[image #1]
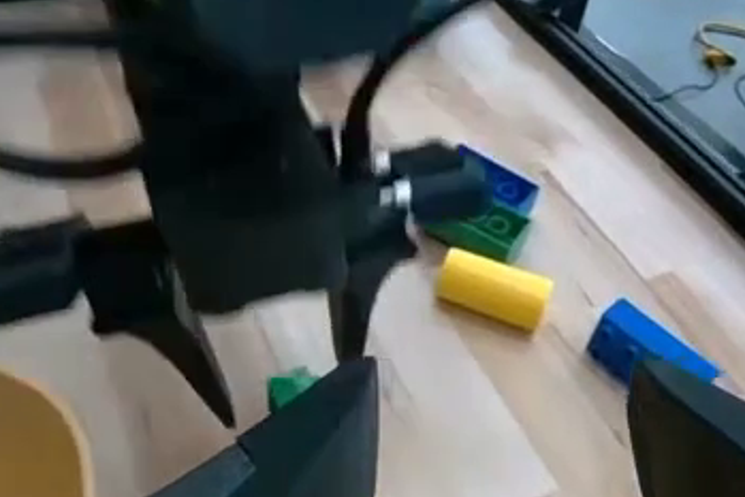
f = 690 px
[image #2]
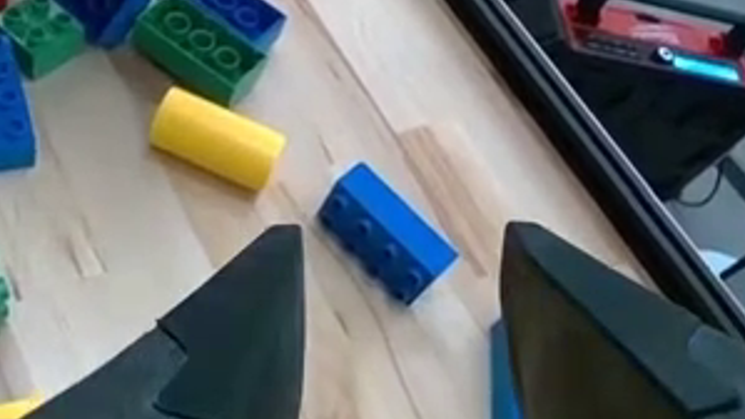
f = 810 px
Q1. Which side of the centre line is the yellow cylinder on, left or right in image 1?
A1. Right.

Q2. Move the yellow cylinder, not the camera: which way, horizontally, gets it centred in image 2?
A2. Right.

